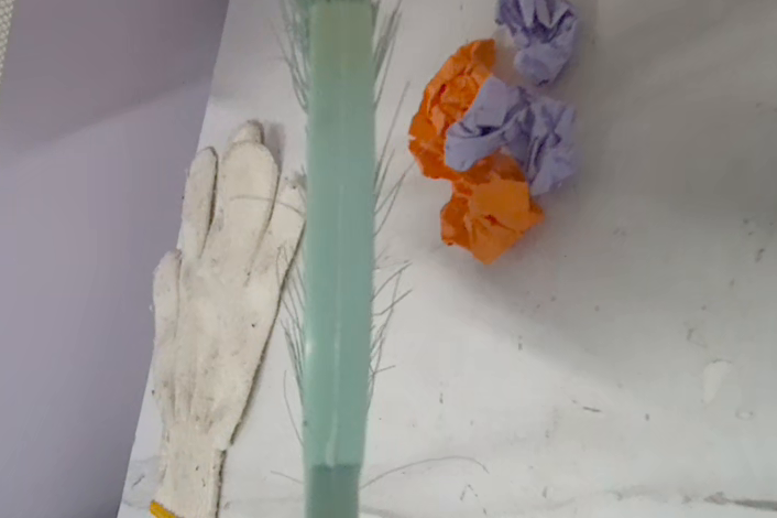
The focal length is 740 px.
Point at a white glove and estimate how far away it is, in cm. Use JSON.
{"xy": [241, 212], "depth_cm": 39.4}
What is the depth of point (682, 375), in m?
0.20
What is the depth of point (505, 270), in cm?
25.7
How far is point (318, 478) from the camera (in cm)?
9.6
